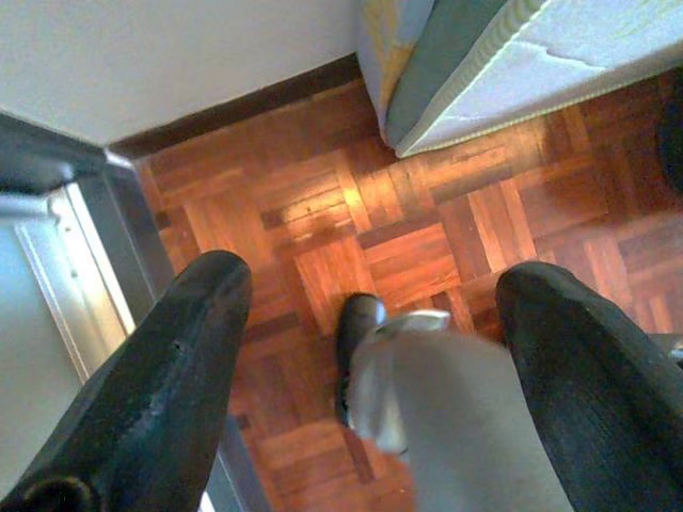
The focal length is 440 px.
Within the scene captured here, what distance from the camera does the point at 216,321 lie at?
0.249 ft

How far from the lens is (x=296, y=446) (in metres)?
0.685

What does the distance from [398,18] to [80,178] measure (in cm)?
49.3

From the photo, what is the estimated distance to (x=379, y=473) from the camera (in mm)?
688

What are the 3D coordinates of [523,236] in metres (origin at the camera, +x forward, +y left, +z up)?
(0.665, -0.281, 0.033)

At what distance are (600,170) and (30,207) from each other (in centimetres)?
81.4

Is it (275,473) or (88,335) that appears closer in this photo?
(88,335)

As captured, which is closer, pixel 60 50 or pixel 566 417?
pixel 566 417

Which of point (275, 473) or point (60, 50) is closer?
point (60, 50)

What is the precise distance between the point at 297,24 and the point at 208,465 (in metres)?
0.469

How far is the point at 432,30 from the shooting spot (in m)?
0.292

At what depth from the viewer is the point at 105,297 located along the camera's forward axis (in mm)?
581

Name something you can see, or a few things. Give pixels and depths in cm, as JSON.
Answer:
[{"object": "parquet floor", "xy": [426, 256], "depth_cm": 66.0}]

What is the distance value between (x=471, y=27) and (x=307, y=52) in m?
0.326

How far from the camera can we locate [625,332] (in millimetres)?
68

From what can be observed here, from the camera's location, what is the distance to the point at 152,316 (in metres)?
0.069

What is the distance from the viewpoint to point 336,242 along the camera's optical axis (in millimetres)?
655

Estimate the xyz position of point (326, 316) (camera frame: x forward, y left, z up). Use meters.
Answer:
(0.666, 0.027, -0.092)
